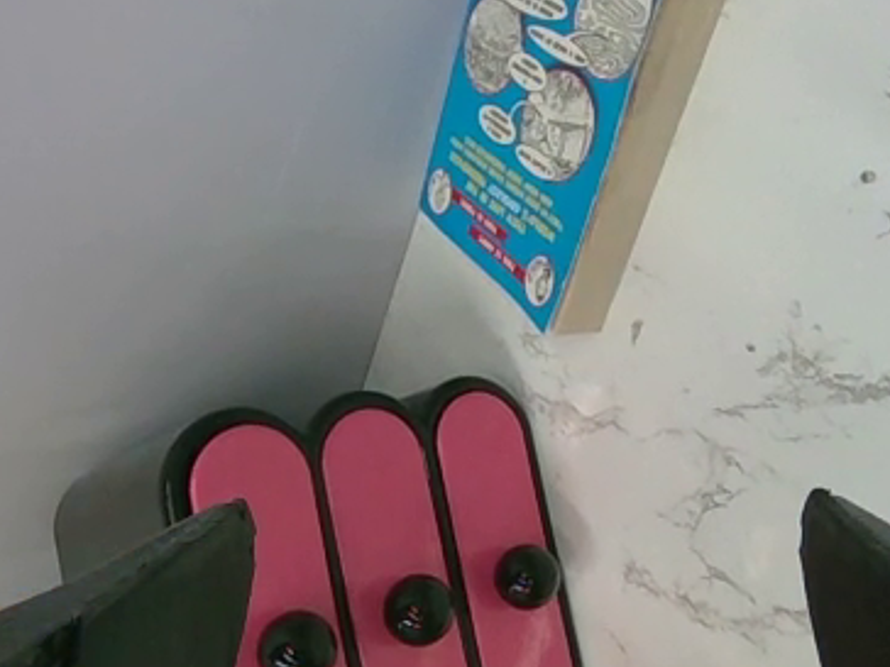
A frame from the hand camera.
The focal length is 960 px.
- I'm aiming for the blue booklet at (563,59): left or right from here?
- Right for the blue booklet at (563,59).
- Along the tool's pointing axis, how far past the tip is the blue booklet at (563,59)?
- Estimated 280mm.
